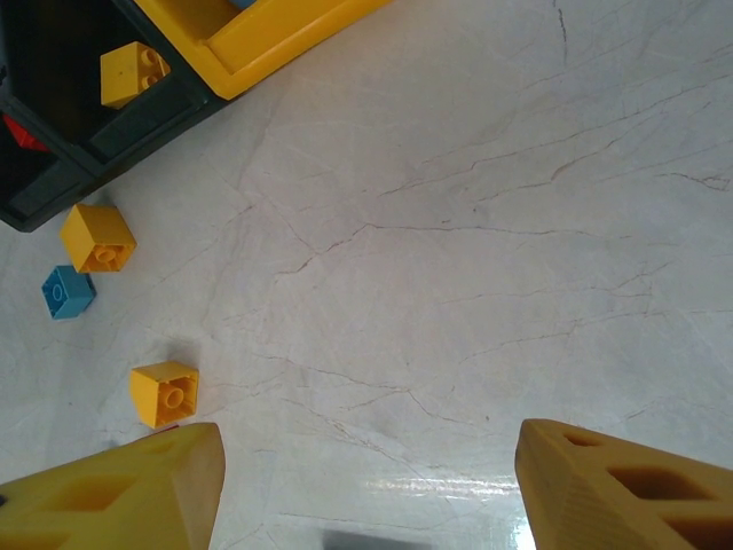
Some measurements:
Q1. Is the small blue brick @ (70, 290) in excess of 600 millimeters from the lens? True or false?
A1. False

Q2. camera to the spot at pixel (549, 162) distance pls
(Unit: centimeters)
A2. Depth: 19 centimeters.

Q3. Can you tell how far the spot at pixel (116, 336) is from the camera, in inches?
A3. Depth: 14 inches.

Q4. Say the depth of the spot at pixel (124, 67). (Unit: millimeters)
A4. About 278 millimeters.

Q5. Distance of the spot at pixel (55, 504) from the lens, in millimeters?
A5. Somewhere near 64 millimeters.

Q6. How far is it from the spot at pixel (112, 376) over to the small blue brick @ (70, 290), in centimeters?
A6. Just about 7 centimeters.

